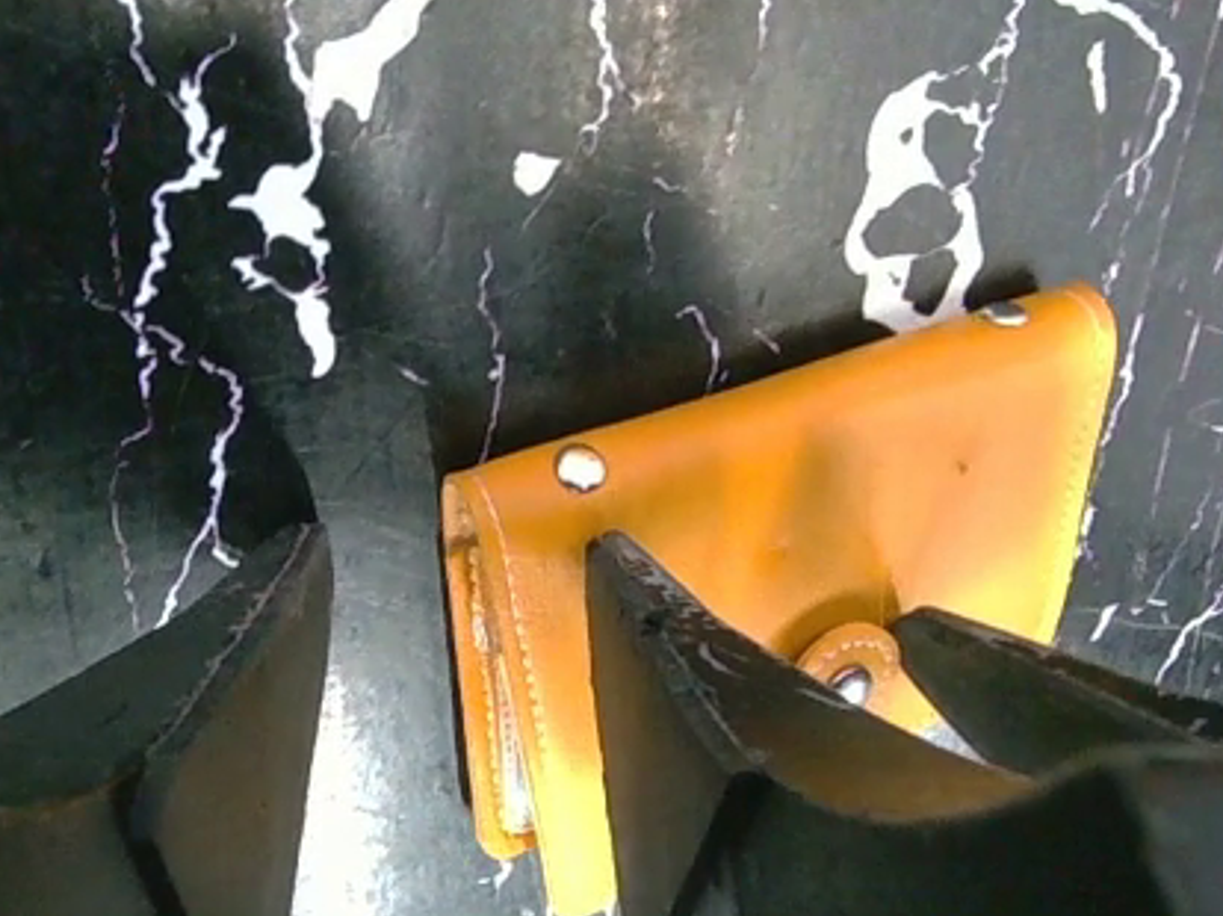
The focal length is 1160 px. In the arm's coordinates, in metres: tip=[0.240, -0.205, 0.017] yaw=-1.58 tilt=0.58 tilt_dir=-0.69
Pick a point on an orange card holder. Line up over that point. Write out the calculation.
Orange card holder: at (834, 500)
Spot straight below the gripper: (447, 546)
Offset right in the picture ≈ 0.057 m
Offset up in the picture ≈ -0.001 m
Picture right, in the arm's axes = (cos(yaw), sin(yaw)) = (cos(-1.58), sin(-1.58)) = (-0.009, -1.000)
Picture up, in the arm's axes = (-sin(yaw), cos(yaw)) = (1.000, -0.009)
Move = offset right * picture right + offset up * picture up = 0.057 * (-0.009, -1.000) + (-0.001) * (1.000, -0.009) = (-0.002, -0.057) m
Target = tip + move = (0.240, -0.205) + (-0.002, -0.057) = (0.238, -0.262) m
Length of the move = sqrt((-0.002)^2 + (-0.057)^2) = 0.057 m
Lined up before moving (within 0.02 m)? 0.057 >= 0.02, so no
